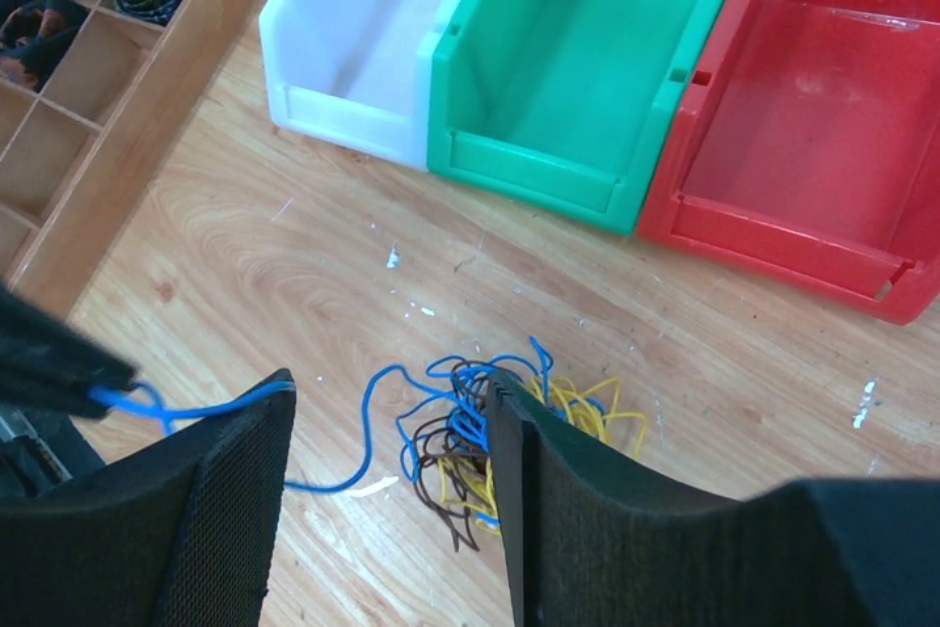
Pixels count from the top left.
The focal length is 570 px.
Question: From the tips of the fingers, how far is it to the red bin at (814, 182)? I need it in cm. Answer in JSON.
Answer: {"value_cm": 26.8}

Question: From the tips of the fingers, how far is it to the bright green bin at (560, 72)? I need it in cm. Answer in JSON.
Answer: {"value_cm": 27.7}

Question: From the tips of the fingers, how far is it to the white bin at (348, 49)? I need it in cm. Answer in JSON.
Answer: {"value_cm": 32.5}

